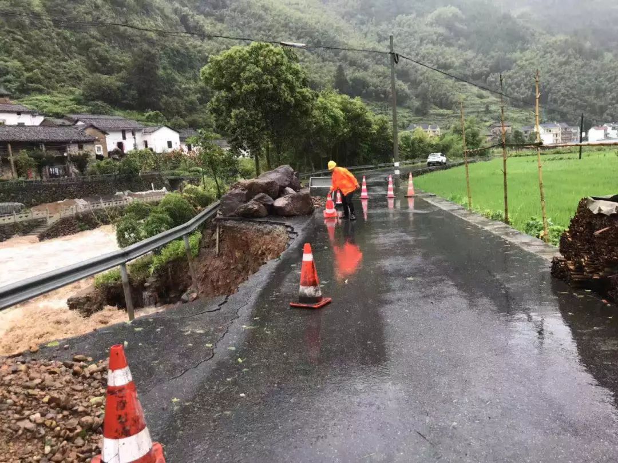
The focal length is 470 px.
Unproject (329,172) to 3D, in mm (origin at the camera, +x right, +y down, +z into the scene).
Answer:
(1603, -4500, 36250)

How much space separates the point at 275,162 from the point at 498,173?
15.5m

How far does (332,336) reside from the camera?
4.89 m

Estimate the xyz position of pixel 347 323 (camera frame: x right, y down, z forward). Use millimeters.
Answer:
(427, 1030, 5297)

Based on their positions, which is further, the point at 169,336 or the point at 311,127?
the point at 311,127

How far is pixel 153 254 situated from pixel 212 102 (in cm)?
1051

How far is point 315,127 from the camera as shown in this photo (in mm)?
31047

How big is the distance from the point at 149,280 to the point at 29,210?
100 ft

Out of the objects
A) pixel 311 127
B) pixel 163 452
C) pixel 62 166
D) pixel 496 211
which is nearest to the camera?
pixel 163 452

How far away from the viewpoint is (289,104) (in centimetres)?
2320

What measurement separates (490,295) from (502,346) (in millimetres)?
1656

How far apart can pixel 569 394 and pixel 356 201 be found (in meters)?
14.8

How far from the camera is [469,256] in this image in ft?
27.1

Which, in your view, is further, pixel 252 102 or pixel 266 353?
pixel 252 102

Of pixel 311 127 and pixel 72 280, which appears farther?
pixel 311 127

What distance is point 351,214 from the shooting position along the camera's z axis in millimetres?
13211

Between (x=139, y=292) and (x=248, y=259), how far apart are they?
15.3 feet

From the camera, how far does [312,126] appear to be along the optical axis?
27719mm

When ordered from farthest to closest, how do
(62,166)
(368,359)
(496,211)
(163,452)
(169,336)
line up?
(62,166), (496,211), (169,336), (368,359), (163,452)

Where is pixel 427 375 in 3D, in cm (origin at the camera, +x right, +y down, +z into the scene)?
(99, 121, 395)

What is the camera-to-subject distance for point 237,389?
12.7 feet

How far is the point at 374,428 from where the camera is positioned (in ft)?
10.5

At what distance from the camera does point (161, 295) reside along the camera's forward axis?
14156 millimetres
